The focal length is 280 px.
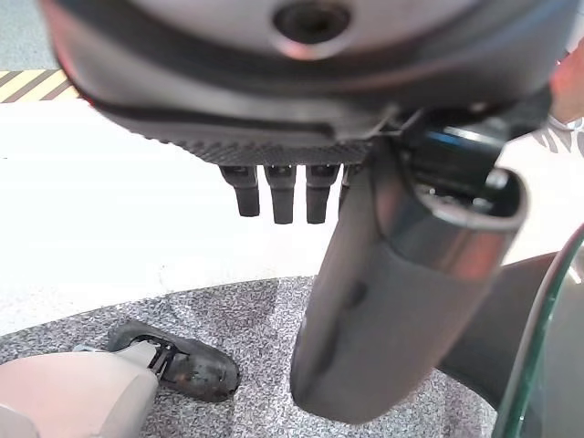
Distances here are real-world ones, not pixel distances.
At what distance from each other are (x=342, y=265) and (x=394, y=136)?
32 millimetres

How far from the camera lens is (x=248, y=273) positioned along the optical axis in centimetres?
49.5

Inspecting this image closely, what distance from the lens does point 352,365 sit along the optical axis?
75mm

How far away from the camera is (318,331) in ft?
0.25

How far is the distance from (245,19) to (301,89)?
0.01 meters

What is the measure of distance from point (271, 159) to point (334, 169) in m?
0.06

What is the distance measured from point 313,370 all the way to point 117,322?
45.5cm

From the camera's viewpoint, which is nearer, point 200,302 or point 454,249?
point 454,249

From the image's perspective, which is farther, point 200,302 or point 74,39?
point 200,302

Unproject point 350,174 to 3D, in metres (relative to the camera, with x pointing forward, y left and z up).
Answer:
(0.120, -0.020, 0.025)

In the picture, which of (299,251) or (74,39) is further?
(299,251)

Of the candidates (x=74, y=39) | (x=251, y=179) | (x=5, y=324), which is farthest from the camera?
(x=5, y=324)

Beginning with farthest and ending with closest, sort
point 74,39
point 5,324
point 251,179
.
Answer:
point 5,324 > point 251,179 > point 74,39

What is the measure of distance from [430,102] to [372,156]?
0.02 meters

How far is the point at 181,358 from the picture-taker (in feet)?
1.29

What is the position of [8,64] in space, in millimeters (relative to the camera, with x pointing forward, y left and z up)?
(519, 580, 327)

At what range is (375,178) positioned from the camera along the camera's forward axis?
0.06 m

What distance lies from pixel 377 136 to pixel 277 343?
1.519ft

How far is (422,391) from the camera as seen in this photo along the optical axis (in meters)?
0.50

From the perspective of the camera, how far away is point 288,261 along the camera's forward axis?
0.52 metres

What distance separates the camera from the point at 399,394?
80mm

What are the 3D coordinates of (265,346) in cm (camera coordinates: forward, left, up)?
(46.2, 6.5, -19.2)

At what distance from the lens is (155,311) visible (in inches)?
17.29
